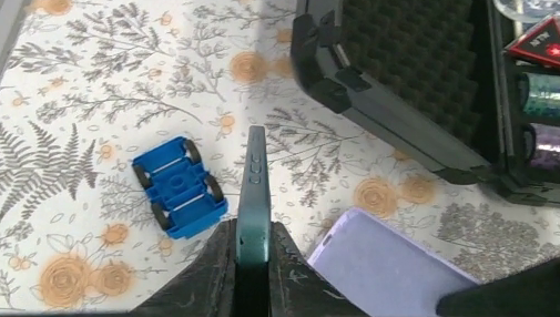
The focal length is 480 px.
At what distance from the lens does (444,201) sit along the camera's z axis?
439 mm

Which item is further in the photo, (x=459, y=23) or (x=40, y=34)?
(x=40, y=34)

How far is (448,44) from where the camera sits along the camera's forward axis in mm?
430

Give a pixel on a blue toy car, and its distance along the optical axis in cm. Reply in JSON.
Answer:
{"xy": [179, 187], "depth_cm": 39.4}

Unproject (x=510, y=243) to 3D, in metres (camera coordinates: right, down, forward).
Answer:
(0.204, 0.076, 0.426)

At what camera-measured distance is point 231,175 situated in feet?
1.437

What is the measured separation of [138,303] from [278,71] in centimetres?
25.9

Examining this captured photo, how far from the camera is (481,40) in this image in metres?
0.451

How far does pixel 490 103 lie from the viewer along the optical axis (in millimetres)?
420

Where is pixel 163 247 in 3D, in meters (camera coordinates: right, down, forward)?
(-0.101, 0.077, 0.406)

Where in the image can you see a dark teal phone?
(254, 185)

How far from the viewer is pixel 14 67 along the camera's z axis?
1.556 feet

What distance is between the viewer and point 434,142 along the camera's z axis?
34.8cm

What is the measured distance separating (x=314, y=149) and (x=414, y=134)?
0.130m

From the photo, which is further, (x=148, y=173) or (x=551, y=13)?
(x=551, y=13)

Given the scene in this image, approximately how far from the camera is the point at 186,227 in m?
0.373

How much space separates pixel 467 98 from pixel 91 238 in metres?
0.348

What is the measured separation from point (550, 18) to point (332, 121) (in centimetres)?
22.1

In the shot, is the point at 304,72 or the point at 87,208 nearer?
the point at 304,72
